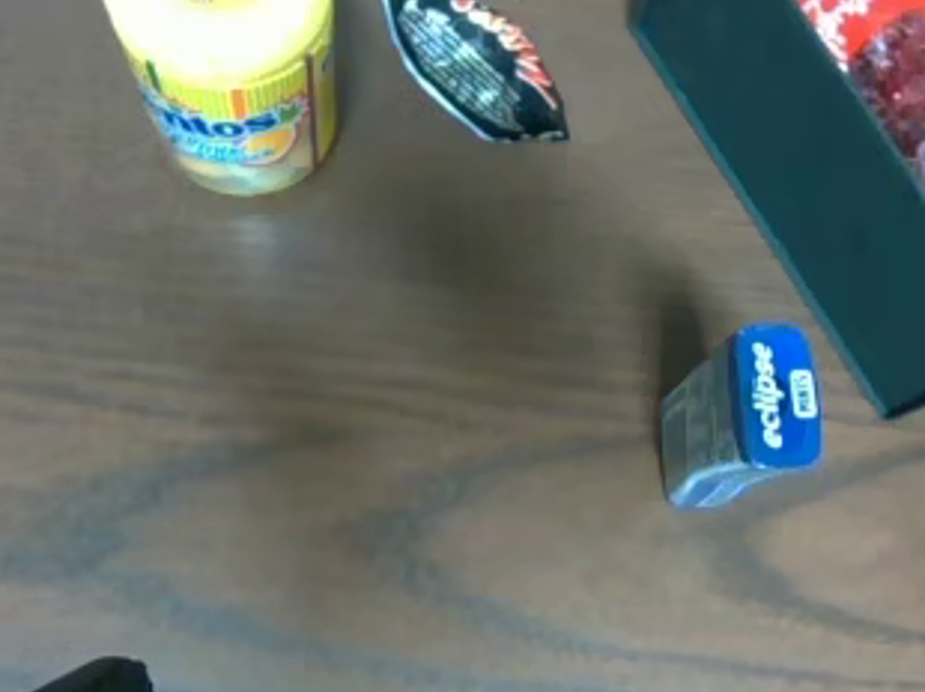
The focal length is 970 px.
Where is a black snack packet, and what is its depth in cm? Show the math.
Pixel: (475, 61)
Edge pixels: (433, 96), (507, 22)
Size in the image = sqrt((507 - 433)**2 + (96 - 22)**2) = 105 px
True size ~ 3.6 cm
Depth = focal length * true size / size in the image = 970 * 3.6 / 105 = 33.3 cm
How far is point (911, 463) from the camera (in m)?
0.35
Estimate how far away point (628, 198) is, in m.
0.35
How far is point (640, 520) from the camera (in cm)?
31.9
